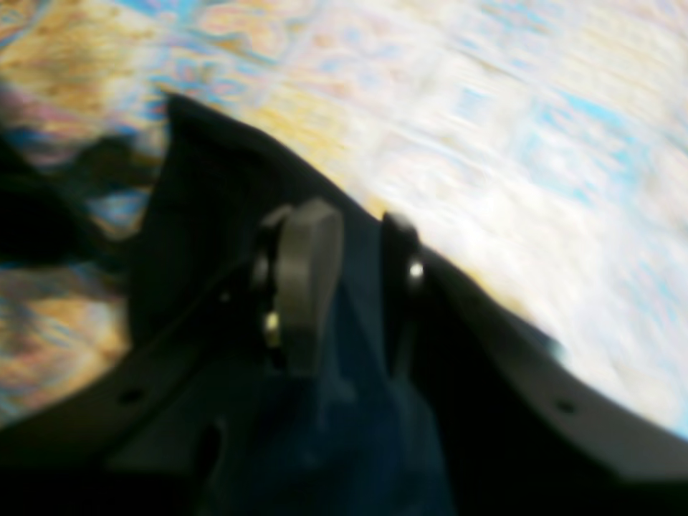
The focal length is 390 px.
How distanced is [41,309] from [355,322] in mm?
189

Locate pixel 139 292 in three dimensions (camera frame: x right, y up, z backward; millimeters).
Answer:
(-114, -19, -219)

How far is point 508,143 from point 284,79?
16.5 cm

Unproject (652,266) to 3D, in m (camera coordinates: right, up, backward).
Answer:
(0.214, -0.006, -0.270)

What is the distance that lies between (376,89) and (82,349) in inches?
10.01

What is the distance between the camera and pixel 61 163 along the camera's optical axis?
233mm

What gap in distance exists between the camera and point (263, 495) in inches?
8.19

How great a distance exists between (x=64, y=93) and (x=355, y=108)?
0.618 ft

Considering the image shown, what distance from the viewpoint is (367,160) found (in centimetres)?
26.9

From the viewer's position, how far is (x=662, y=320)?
0.264 m

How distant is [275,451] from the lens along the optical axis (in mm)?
211

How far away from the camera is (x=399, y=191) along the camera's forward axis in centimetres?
26.7

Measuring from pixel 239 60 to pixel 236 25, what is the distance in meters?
0.029

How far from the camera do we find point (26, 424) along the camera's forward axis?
0.051 meters

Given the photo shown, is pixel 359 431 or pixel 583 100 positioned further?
pixel 583 100

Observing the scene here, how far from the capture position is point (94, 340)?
0.768 ft

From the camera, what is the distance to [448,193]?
0.270 m

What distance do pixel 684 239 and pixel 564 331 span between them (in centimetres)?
11.6

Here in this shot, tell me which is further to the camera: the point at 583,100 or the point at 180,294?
the point at 583,100

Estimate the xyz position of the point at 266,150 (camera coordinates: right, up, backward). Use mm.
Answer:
(-46, 64, -234)
